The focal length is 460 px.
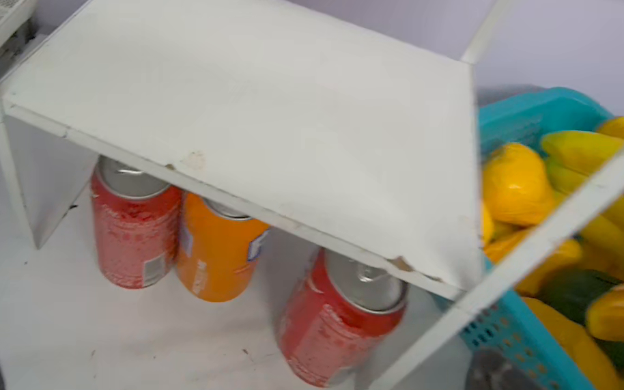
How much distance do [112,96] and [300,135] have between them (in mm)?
117

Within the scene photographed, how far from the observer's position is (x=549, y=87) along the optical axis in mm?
550

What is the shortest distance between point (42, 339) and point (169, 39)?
22.3 centimetres

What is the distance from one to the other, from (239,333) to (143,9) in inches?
9.65

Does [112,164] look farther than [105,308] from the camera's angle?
No

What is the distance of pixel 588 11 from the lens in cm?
48.1

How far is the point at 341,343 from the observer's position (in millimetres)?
311

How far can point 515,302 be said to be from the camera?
336 millimetres

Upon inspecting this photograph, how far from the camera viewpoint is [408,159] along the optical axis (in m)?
0.300

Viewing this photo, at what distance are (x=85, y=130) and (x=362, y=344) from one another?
205 mm

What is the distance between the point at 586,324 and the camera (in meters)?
0.384

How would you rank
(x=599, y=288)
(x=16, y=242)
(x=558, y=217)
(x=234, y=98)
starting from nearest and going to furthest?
(x=558, y=217) < (x=234, y=98) < (x=16, y=242) < (x=599, y=288)

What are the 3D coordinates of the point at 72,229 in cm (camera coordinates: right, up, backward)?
(-20.7, -2.8, -37.7)

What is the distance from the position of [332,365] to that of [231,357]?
8.1cm

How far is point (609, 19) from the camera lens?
48.6cm

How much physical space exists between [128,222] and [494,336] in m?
0.272

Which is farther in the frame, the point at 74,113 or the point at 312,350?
the point at 312,350

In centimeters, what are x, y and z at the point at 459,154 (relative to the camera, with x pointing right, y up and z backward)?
(9.1, 2.7, -31.5)

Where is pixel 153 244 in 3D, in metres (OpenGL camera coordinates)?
(-0.113, -0.031, -0.320)

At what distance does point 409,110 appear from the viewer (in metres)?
0.327

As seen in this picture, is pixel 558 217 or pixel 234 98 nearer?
pixel 558 217

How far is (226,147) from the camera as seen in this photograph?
0.263m

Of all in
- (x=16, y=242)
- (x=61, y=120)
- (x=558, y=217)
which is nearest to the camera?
(x=558, y=217)
